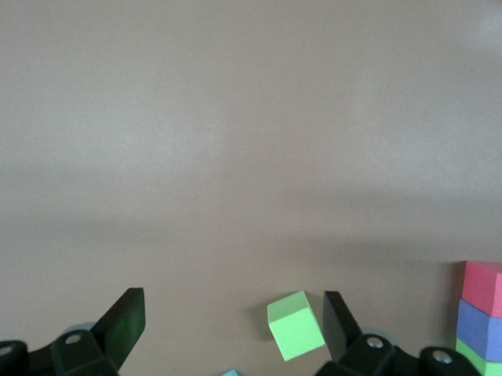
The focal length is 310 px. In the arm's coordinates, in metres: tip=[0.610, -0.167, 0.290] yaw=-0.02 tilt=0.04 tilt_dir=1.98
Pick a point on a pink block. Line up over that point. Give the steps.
Pink block: at (481, 291)
Spot straight below the gripper: (250, 223)
Error right in the image ≈ 0.321 m
Error up in the image ≈ -0.096 m
Image right, in the arm's axes = (cos(yaw), sin(yaw)) = (cos(-0.02), sin(-0.02)) = (1.000, -0.020)
Image up, in the arm's axes = (-sin(yaw), cos(yaw)) = (0.020, 1.000)
Move = error right × image right + error up × image up = 0.321 × (1.000, -0.020) + (-0.096) × (0.020, 1.000) = (0.319, -0.102) m
Target = tip + move = (0.610, -0.167) + (0.319, -0.102) = (0.929, -0.269) m
Length of the move = √(0.319² + (-0.102)²) = 0.335 m
Lined up before moving (within 0.02 m)? 0.335 ≥ 0.02, so no
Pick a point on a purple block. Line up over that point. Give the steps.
Purple block: at (478, 329)
Spot straight below the gripper: (250, 223)
Error right in the image ≈ 0.316 m
Error up in the image ≈ -0.148 m
Image right, in the arm's axes = (cos(yaw), sin(yaw)) = (cos(-0.02), sin(-0.02)) = (1.000, -0.020)
Image up, in the arm's axes = (-sin(yaw), cos(yaw)) = (0.020, 1.000)
Move = error right × image right + error up × image up = 0.316 × (1.000, -0.020) + (-0.148) × (0.020, 1.000) = (0.313, -0.154) m
Target = tip + move = (0.610, -0.167) + (0.313, -0.154) = (0.923, -0.321) m
Length of the move = √(0.313² + (-0.154)²) = 0.349 m
Lined up before moving (within 0.02 m)? 0.349 ≥ 0.02, so no
